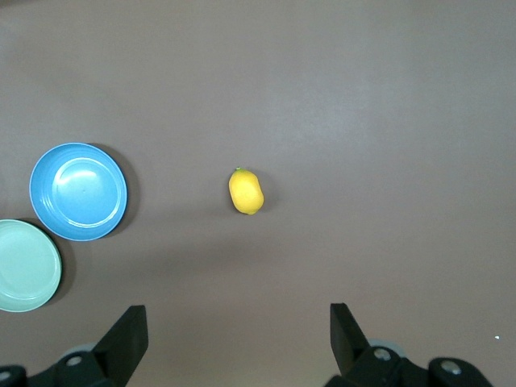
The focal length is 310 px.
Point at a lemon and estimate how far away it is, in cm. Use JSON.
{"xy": [246, 191], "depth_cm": 56.5}
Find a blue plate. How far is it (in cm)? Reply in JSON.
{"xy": [78, 191], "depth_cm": 62.9}
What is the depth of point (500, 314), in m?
0.633
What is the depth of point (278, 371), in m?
0.667
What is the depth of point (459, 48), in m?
0.578
